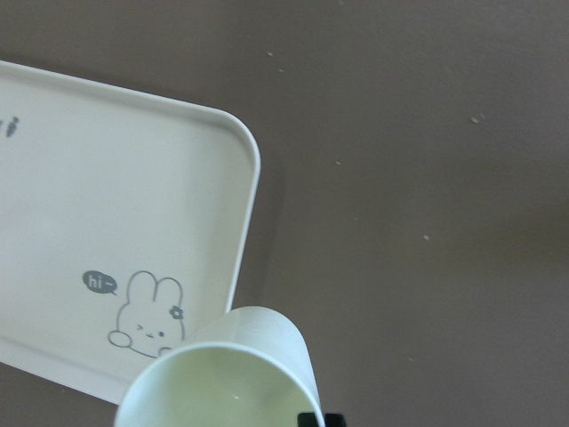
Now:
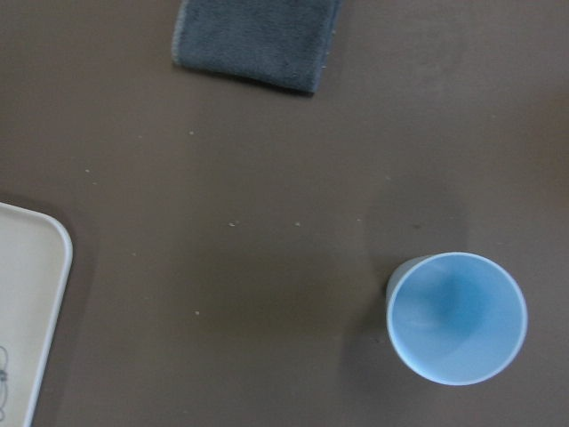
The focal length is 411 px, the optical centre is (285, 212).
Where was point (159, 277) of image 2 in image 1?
[375, 193]
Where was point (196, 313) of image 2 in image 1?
[427, 238]
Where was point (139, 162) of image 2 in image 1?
[346, 40]
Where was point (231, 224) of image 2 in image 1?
[478, 120]
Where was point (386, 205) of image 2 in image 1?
out of view
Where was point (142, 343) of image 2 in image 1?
[353, 276]
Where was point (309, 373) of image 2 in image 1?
out of view
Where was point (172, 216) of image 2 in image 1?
[392, 112]
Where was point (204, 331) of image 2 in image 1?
[438, 260]
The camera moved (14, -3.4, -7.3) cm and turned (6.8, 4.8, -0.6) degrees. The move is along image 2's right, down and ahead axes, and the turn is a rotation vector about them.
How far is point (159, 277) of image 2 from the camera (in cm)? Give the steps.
In image 1: (375, 193)
Lens distortion: small
With the camera's turn undone = (375, 193) rotated by (-6.8, -4.8, 0.6) degrees = (340, 243)
Parallax in x = 340 - 159 = 181 px
Pixels from centre = 340 - 285 = 55 px
Depth = (focal length · move right - pixels from centre · move ahead) / parallax = (411 · 14 - 55 · (-7.3)) / 181 = (5754 - (-401.5)) / 181 = 6155.5 / 181 = 34.0 cm
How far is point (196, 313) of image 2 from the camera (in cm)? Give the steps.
In image 1: (427, 238)
Lens distortion: small
With the camera's turn undone = (427, 238) rotated by (-6.8, -4.8, 0.6) degrees = (391, 288)
Parallax in x = 391 - 196 = 195 px
Pixels from centre = 391 - 285 = 106 px
Depth = (focal length · move right - pixels from centre · move ahead) / parallax = (411 · 14 - 106 · (-7.3)) / 195 = (5754 - (-773.8)) / 195 = 6527.8 / 195 = 33.5 cm
